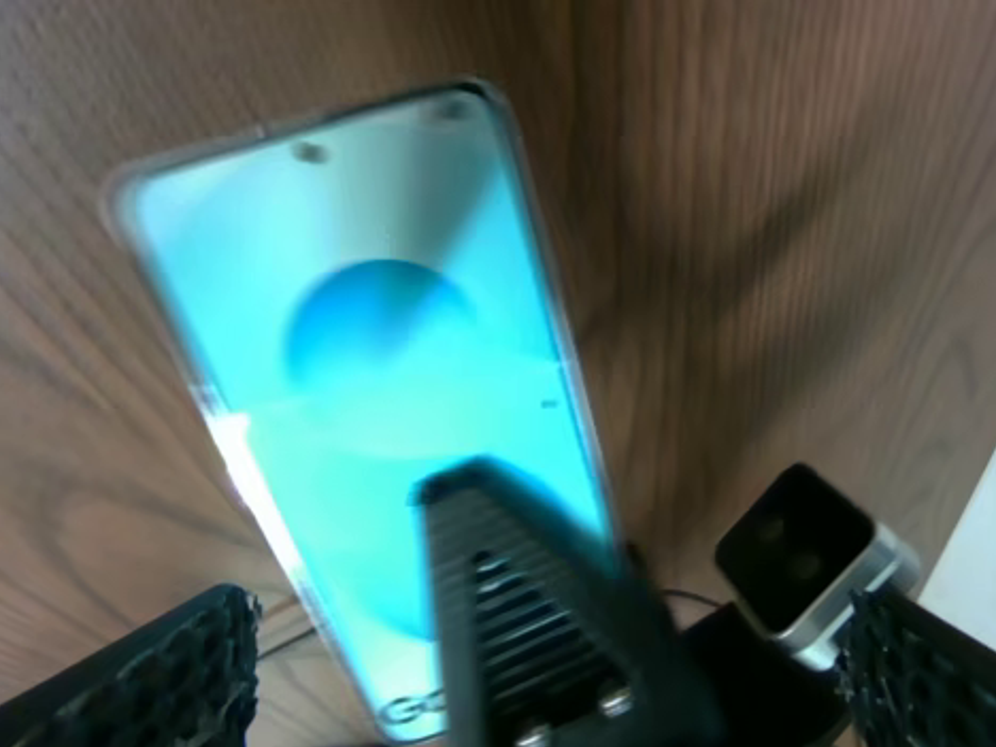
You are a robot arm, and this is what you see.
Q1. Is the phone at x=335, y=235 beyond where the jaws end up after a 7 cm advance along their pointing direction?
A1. nope

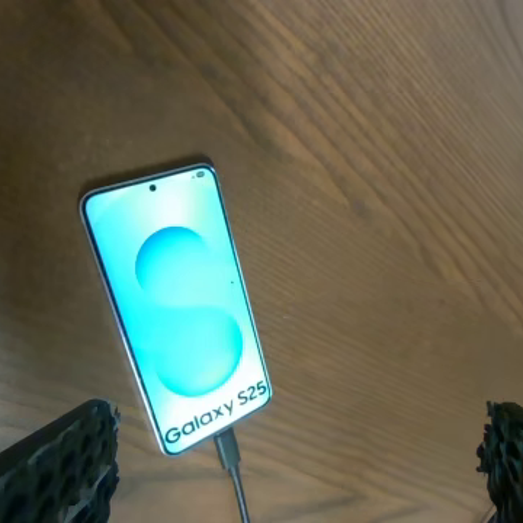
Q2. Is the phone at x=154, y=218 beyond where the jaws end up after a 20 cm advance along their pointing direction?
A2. nope

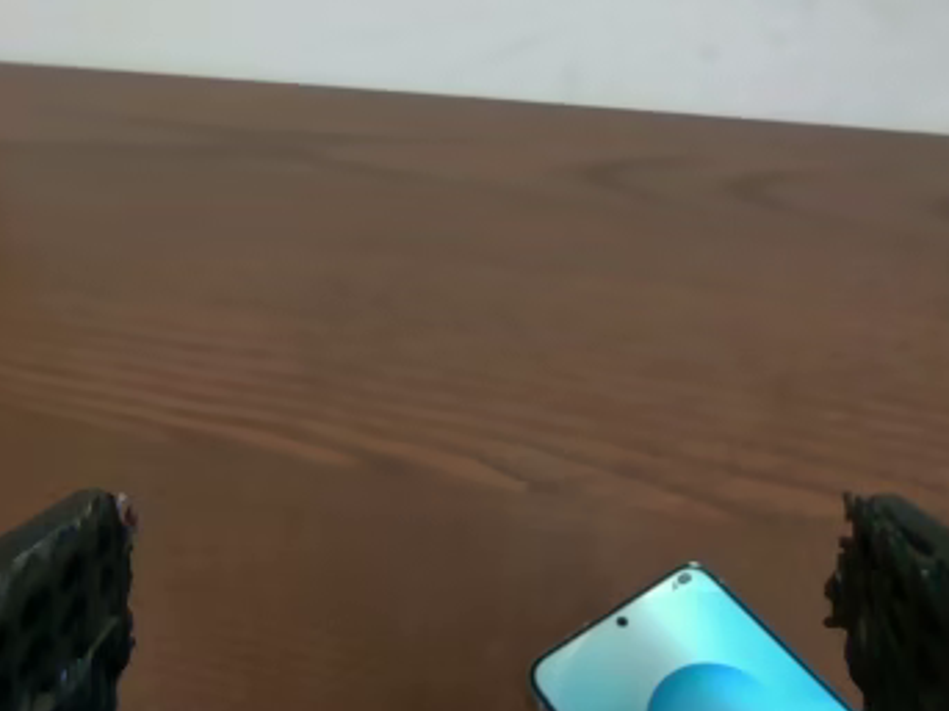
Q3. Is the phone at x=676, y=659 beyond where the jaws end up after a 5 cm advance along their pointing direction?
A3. yep

